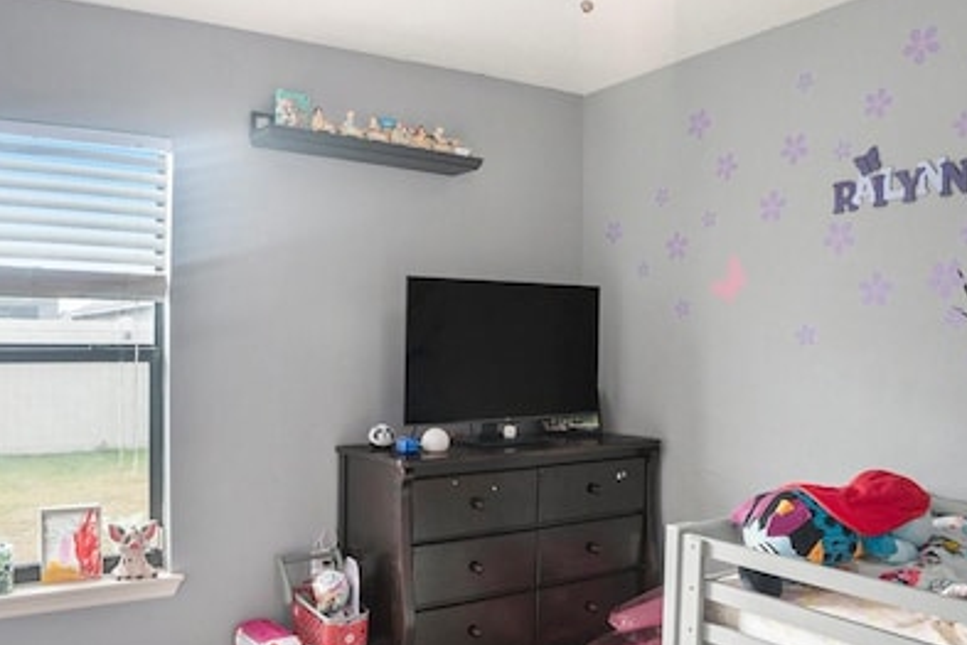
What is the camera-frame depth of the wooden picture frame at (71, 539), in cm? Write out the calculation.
Opposite edges: (70, 506), (70, 581)
Real span across the line of sight ≈ 26.2 cm
Span in pixels = 581 - 506 = 75 px
Focal length ≈ 890 px
Depth = focal length · real span / span in pixels = 890 · 26.2 / 75 = 310.9 cm
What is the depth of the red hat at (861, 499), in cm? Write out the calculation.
Opposite edges: (792, 485), (931, 510)
Real span across the line of sight ≈ 33.6 cm
Span in pixels = √((931 - 792)² + (510 - 485)²) = 141 px
Depth = focal length · real span / span in pixels = 890 · 33.6 / 141 = 212.1 cm
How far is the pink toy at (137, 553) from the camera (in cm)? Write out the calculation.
Opposite edges: (145, 521), (145, 579)
Real span across the line of sight ≈ 20.3 cm
Span in pixels = 579 - 521 = 58 px
Depth = focal length · real span / span in pixels = 890 · 20.3 / 58 = 311.5 cm
